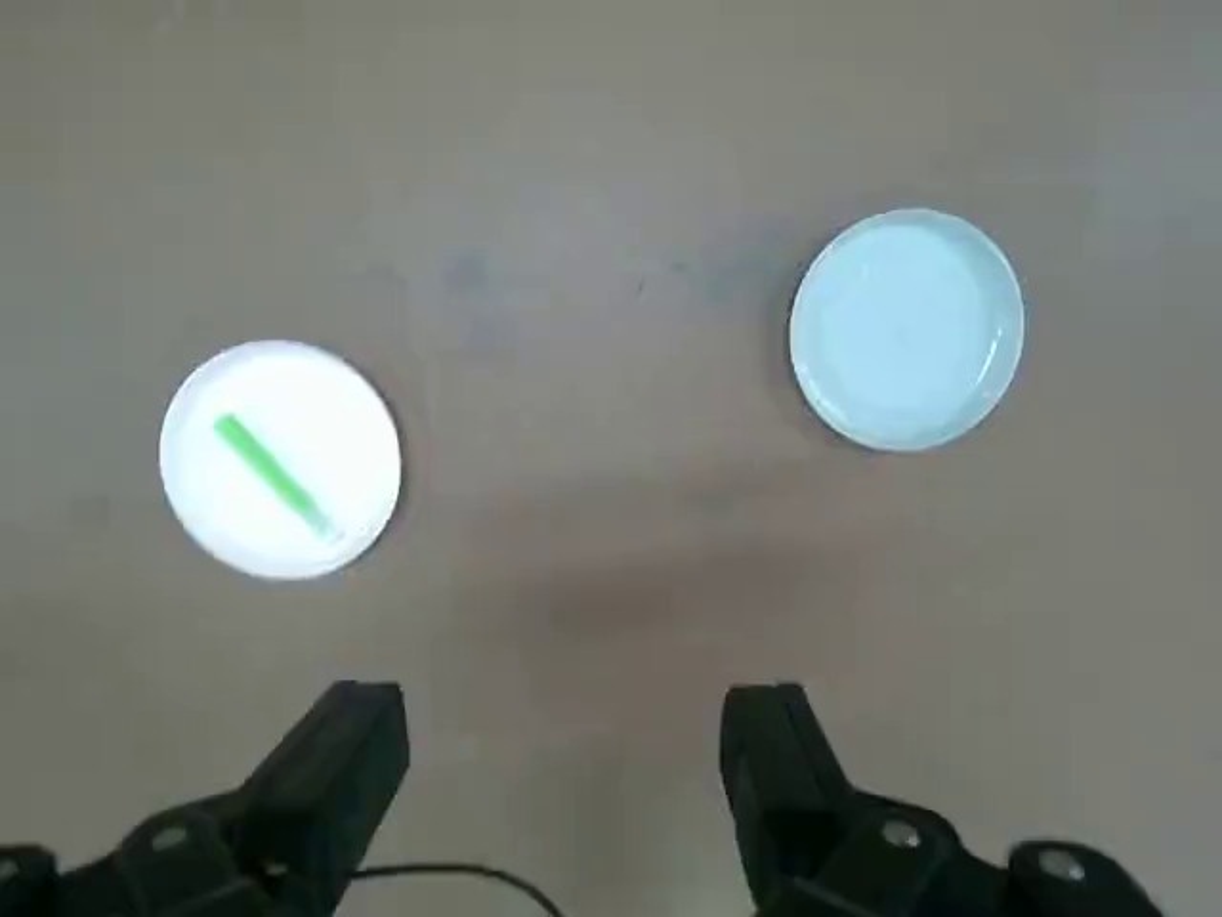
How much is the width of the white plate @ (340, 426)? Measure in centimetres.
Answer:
18.8 cm wide.
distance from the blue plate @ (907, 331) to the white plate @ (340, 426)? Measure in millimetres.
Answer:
The distance is about 451 mm.
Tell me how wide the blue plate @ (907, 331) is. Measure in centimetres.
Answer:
18.8 cm or so.
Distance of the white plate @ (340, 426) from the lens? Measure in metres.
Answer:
0.573 m from the camera.
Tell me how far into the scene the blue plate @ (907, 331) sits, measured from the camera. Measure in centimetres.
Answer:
It's 58.2 cm away.
